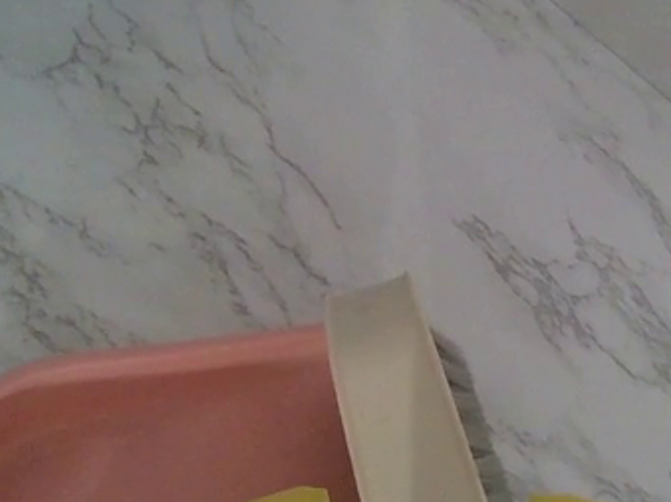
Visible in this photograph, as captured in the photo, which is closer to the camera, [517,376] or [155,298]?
[155,298]

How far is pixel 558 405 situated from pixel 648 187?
13.5 cm

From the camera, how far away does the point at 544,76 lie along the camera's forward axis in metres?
0.353

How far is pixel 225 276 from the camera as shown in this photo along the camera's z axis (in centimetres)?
23.5

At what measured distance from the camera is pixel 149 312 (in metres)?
0.221

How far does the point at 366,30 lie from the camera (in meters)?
0.317

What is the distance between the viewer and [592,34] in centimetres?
38.9

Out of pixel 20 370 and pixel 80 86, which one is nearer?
pixel 20 370

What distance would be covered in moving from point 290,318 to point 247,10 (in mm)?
126

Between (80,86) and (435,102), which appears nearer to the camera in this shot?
(80,86)

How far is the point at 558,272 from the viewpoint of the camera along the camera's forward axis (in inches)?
11.50

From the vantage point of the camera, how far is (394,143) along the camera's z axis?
29.1cm

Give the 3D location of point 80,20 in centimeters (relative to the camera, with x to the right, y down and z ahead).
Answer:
(-8.2, -7.5, 26.1)

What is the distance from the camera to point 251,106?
27.2cm

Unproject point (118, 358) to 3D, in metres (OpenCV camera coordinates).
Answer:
(-0.049, 0.024, 0.185)

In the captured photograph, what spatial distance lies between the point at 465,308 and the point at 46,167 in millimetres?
138

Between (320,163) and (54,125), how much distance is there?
8.4cm
